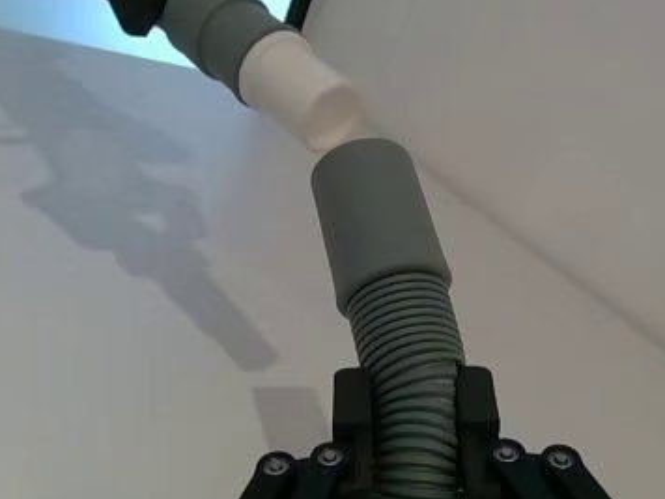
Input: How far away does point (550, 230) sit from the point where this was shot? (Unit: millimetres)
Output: 665
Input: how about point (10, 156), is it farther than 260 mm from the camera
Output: Yes.
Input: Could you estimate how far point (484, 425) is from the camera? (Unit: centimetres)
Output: 15.2
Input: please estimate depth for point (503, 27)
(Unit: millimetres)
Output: 703
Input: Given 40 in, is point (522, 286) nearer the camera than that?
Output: Yes.
